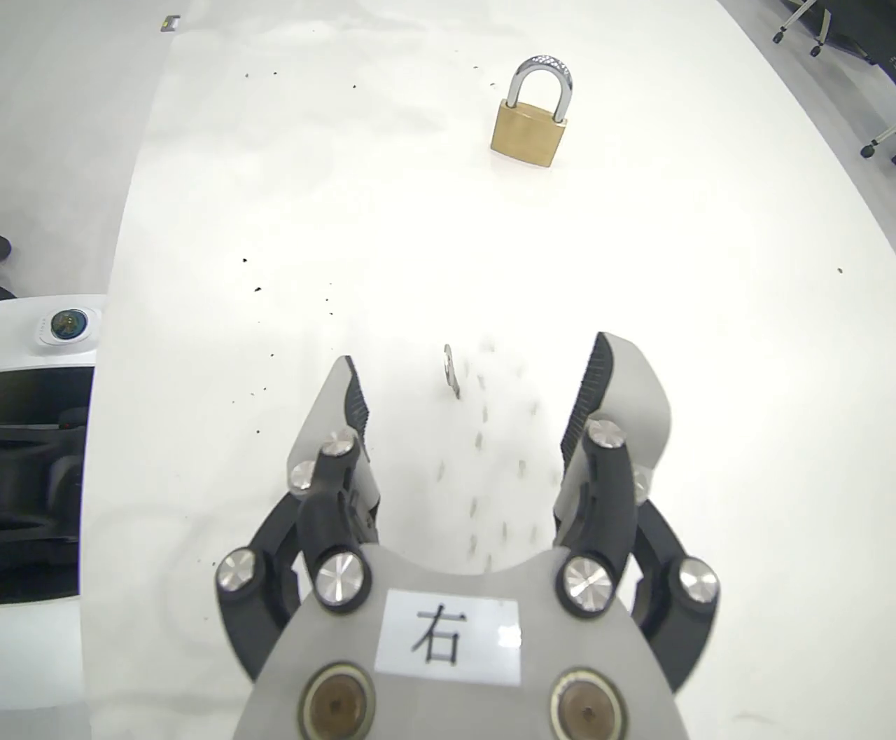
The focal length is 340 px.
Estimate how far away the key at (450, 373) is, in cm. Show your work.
Actual span ≈ 2.7 cm
Endpoints: (444, 345), (455, 395)
Span in pixels = sqrt((455 - 444)^2 + (395 - 345)^2) = 51 px
Depth = focal length * actual span / span in pixels = 340 * 2.7 / 51 = 18.0 cm
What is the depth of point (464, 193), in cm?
21.9
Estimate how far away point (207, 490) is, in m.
0.149
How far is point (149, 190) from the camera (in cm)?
20.2
